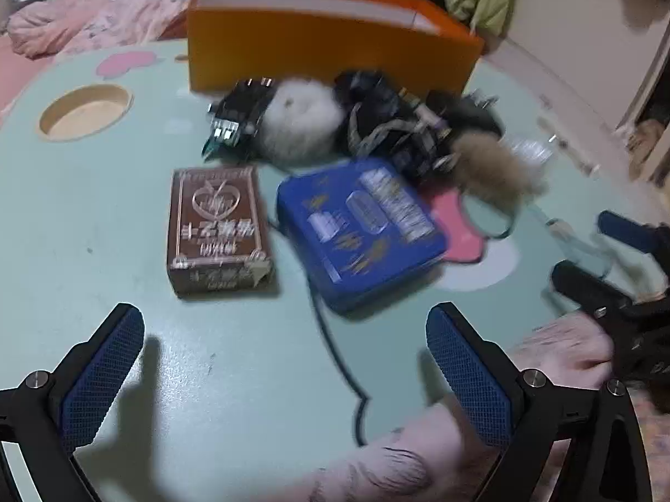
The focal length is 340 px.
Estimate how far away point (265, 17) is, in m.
0.20
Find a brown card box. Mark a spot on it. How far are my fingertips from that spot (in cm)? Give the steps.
Where the fingertips would meet: pixel (285, 299), depth ≈ 13.1 cm
Brown card box: pixel (219, 238), depth ≈ 13.6 cm
Ahead = object depth − fingertip depth = 13.6 − 13.1 = 0.5 cm
Right of the fingertips ≈ -2.7 cm
Down from the fingertips ≈ -2.4 cm
Total distance = √(ahead² + right² + down²) = √(0.5² + (-2.7)² + (-2.4)²) = 3.6 cm
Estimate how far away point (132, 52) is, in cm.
29.9
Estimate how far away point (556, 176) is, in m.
0.24
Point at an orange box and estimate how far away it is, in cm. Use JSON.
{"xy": [249, 26], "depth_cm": 20.9}
